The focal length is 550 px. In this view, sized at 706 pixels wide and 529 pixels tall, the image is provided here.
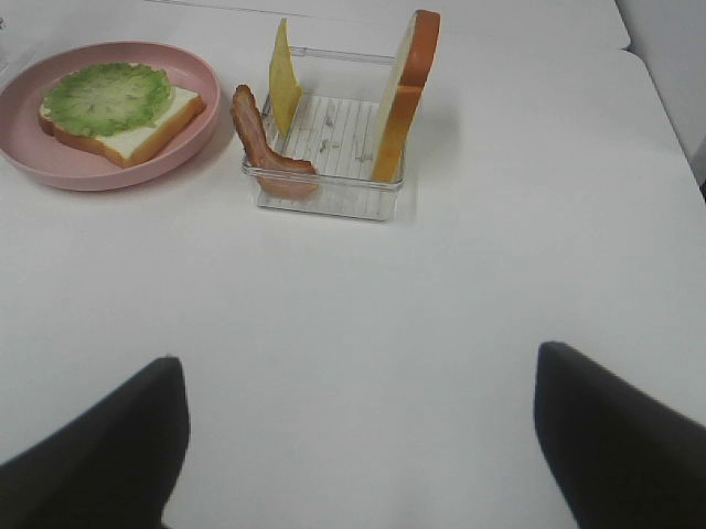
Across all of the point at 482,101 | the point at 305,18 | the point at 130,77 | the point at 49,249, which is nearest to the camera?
the point at 49,249

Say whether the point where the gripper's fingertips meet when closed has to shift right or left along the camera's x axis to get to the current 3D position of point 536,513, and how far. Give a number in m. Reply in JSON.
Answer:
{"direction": "right", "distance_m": 0.108}

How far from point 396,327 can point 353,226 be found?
10.5cm

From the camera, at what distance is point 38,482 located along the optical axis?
0.238 feet

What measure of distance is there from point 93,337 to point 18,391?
0.06 m

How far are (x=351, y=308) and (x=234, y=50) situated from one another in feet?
1.23

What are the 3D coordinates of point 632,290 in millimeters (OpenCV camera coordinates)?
(220, 36, 438)

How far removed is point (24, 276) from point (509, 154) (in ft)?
1.42

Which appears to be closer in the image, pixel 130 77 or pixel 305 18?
pixel 130 77

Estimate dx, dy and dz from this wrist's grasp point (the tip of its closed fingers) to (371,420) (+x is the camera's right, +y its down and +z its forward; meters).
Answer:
(0.012, 0.083, 0.240)

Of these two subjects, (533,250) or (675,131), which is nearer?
(533,250)

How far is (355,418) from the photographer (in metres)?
0.36

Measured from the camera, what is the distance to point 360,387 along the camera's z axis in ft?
1.23

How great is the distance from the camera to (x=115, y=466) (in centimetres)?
8.7

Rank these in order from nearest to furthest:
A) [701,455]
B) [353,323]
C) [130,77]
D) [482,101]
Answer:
[701,455]
[353,323]
[130,77]
[482,101]

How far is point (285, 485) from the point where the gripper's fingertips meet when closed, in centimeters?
24.4

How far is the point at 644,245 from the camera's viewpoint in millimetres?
470

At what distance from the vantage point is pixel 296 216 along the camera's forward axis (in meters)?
0.47

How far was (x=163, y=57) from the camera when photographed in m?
0.58

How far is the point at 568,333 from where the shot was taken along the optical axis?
0.41 meters

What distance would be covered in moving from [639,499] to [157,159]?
0.45 metres

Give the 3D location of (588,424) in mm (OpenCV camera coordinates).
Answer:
(41, 32, 97)

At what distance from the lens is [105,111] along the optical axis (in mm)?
512

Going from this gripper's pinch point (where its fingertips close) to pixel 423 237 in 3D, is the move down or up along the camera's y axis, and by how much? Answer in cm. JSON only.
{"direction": "up", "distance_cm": 3.7}

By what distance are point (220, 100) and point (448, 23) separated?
0.33 meters

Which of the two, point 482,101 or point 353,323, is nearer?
point 353,323

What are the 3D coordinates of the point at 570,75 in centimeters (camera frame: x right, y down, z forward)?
(24.7, -19.2, 63.0)
